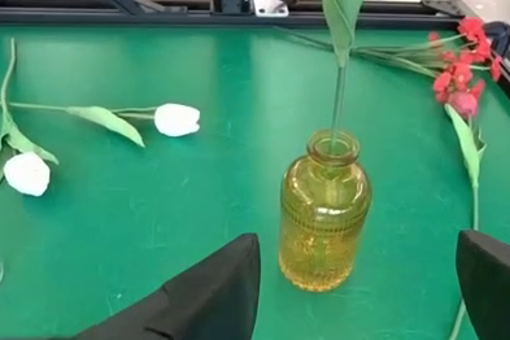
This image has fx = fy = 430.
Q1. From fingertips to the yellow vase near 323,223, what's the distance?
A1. 17 cm in a straight line.

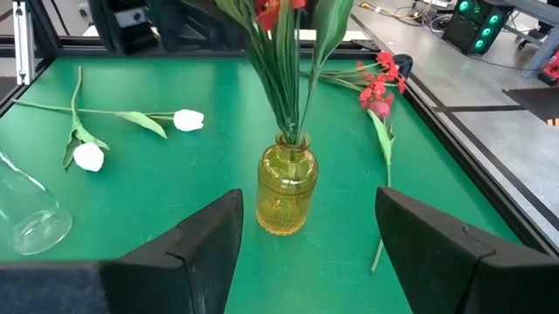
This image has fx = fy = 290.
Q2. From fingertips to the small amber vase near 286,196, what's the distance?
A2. 18 cm in a straight line.

